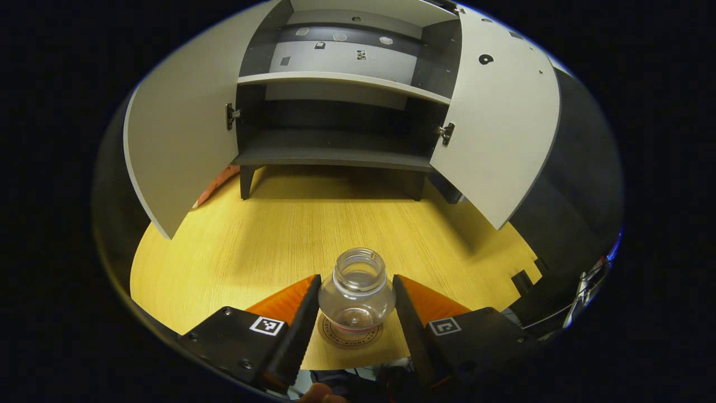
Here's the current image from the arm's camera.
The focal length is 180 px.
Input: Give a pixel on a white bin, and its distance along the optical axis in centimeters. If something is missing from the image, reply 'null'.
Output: null
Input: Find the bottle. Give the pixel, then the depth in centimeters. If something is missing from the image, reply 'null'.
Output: [358, 291], 10.1 cm
